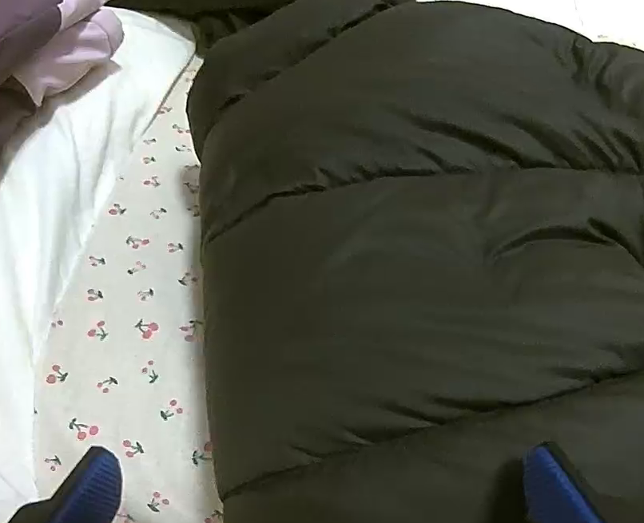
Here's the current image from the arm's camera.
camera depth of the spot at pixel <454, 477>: 118 mm
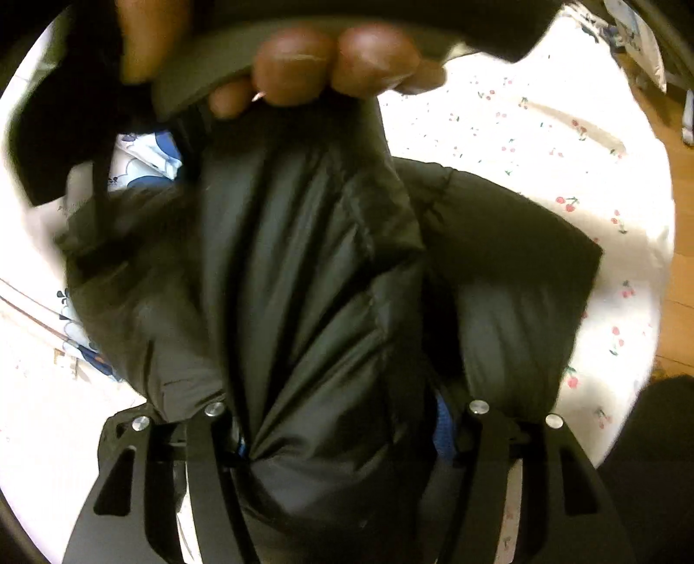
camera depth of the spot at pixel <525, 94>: 144 mm
